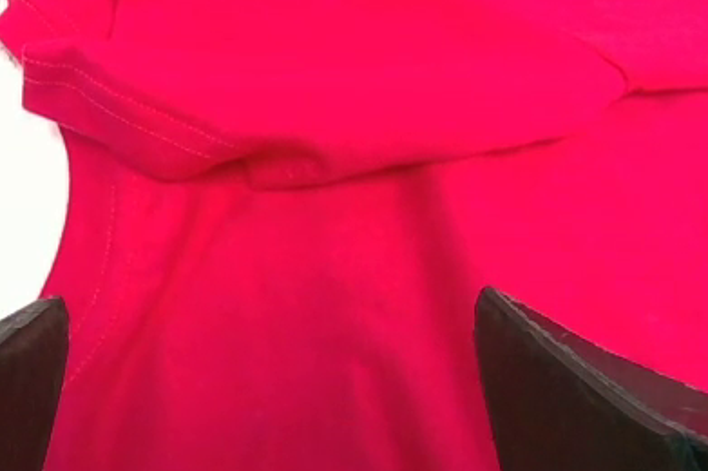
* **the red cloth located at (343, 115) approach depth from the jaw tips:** 92 millimetres
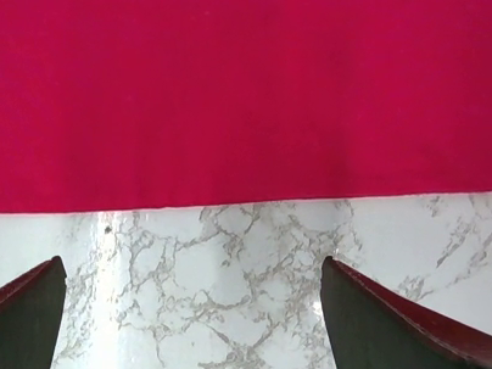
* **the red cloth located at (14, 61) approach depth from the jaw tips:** 147 millimetres
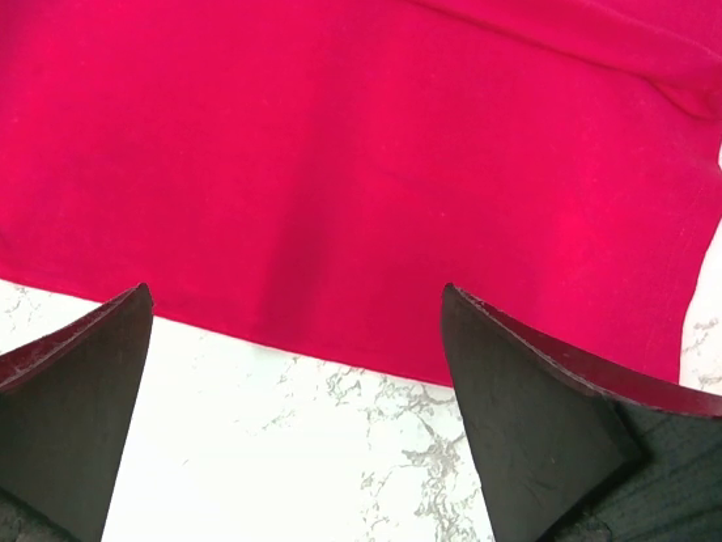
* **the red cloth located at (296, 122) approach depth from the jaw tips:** 156 millimetres
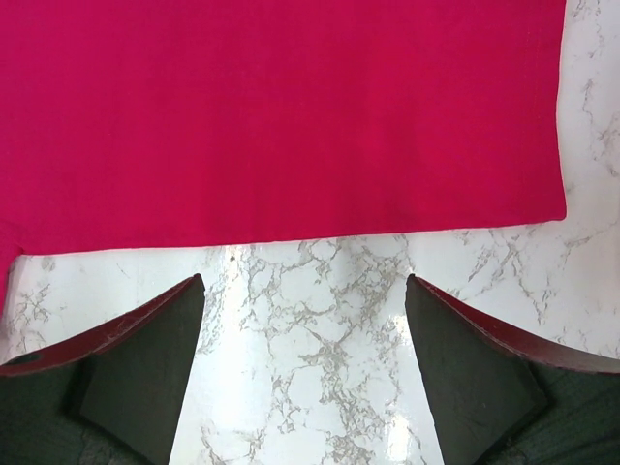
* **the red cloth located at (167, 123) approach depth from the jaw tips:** 170 millimetres
